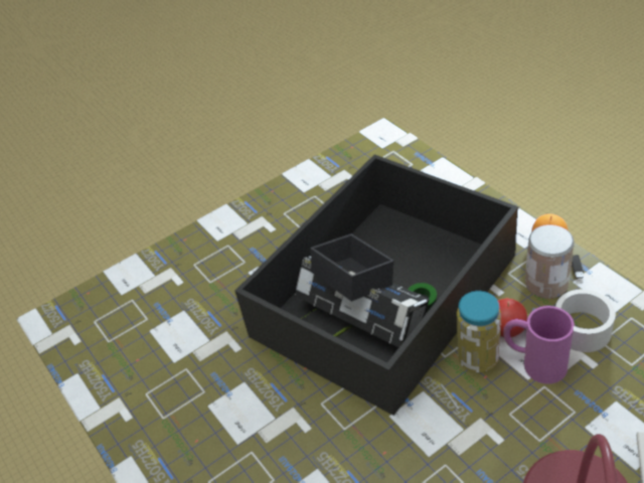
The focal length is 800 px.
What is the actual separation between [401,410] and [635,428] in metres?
0.346

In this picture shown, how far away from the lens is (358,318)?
1313 mm

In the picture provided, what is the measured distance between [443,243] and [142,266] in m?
0.572

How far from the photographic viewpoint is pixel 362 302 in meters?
1.304

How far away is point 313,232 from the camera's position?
55.61 inches

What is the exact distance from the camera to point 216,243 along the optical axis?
5.118ft

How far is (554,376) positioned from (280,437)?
43.4 cm

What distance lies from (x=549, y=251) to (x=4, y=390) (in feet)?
6.043

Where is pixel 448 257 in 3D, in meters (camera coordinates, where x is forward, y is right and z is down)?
(1.451, 0.231, 0.028)

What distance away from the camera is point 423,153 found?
1.678 m

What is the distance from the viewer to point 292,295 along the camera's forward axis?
143.0 centimetres

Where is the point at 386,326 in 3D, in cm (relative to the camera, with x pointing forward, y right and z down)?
(128.3, 10.5, 13.7)

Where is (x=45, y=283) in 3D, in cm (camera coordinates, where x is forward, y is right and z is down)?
(279.2, -94.8, 14.4)

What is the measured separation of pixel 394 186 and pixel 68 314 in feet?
2.113

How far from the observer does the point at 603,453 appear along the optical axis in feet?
2.697

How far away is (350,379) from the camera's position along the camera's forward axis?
1242mm

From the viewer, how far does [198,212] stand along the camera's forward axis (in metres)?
2.957
